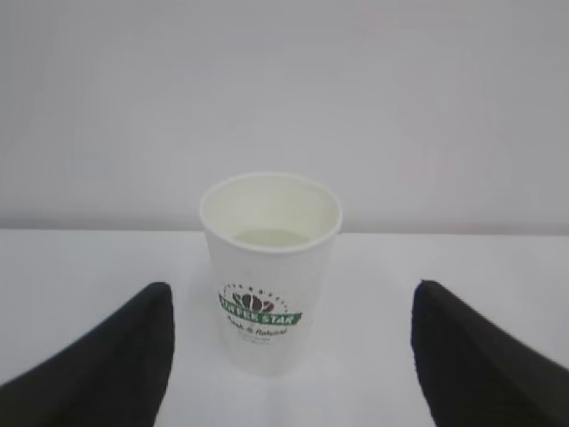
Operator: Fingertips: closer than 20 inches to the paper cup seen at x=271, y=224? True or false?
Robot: True
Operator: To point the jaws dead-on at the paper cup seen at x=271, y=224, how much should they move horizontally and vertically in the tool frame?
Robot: 0.5 inches left / 2.1 inches down
